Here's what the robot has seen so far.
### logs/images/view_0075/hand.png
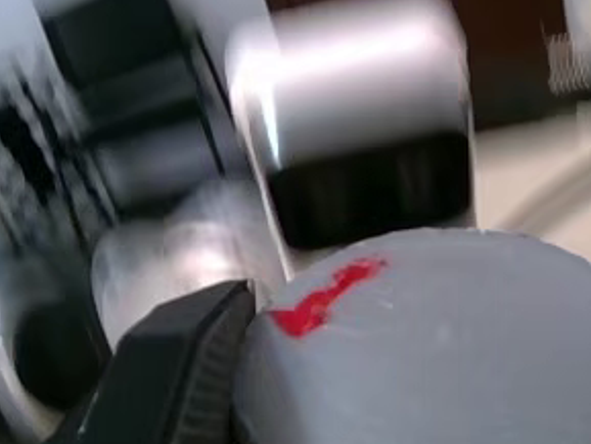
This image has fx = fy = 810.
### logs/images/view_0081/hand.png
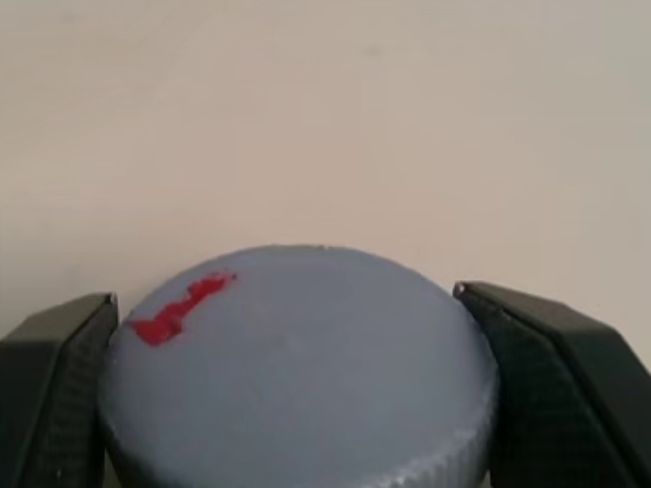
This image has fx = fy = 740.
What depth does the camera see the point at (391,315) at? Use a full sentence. The z-distance from the camera to the point at (391,315) is 90 millimetres.
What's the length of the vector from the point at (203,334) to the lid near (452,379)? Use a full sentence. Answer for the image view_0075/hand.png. The 3D distance between the point at (203,334) and the lid near (452,379) comes to 26 millimetres.
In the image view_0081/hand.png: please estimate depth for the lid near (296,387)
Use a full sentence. The distance between the lens and the lid near (296,387) is 79 millimetres.
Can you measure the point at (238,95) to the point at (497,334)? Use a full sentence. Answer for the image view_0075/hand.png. Taking depth into account, the point at (238,95) and the point at (497,334) are 79 millimetres apart.
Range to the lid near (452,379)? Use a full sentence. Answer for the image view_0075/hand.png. The picture puts the lid near (452,379) at a depth of 82 millimetres.
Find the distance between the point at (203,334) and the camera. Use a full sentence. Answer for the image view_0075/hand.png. Looking through the camera, the point at (203,334) is about 85 millimetres away.
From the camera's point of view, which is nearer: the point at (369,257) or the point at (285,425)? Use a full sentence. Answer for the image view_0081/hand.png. The point at (369,257) and the point at (285,425) differ in depth, and the closer of them is the point at (285,425).
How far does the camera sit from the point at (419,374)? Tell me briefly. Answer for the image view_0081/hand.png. The point at (419,374) is at a depth of 82 millimetres.
